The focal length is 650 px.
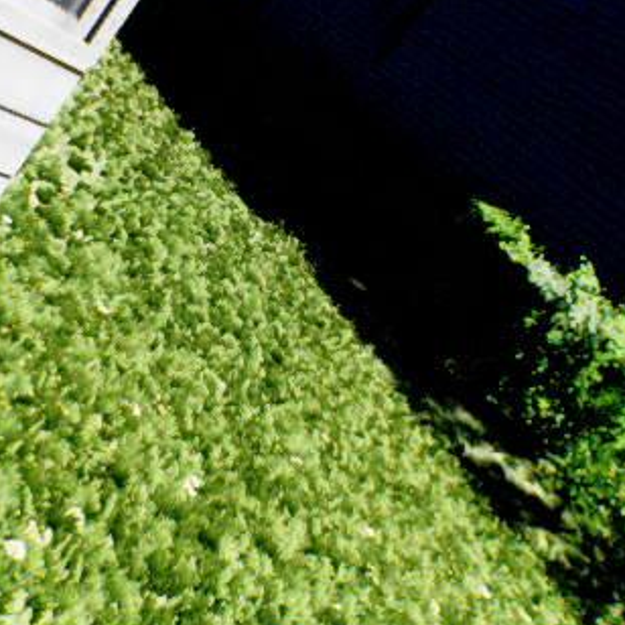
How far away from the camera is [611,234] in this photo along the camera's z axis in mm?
9538

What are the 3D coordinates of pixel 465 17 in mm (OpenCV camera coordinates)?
(2662, -5225, 11094)

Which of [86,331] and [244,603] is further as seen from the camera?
[86,331]

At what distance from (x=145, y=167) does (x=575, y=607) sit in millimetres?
4015

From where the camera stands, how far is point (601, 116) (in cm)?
976

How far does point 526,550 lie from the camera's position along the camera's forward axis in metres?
4.86

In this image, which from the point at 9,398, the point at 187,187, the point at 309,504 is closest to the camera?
the point at 9,398

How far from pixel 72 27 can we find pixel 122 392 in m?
1.36

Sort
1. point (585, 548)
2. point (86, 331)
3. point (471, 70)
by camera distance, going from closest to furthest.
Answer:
point (86, 331), point (585, 548), point (471, 70)

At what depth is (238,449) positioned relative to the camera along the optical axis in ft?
9.73

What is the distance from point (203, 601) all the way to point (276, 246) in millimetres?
3562

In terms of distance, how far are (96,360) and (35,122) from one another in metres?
0.93

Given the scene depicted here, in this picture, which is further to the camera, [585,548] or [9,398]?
[585,548]

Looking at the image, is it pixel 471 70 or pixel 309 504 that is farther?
pixel 471 70

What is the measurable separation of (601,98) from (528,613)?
7.96 meters

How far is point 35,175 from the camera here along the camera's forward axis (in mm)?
3072

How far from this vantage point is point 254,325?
4.07 metres

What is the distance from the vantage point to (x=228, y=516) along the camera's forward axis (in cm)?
264

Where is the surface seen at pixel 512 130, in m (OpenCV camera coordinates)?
(3.14, -2.96, 10.44)

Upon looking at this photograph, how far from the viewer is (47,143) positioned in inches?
143

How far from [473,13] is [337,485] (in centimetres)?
1005

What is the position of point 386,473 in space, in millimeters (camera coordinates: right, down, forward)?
(405, 911, 4120)

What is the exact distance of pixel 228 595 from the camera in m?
2.34
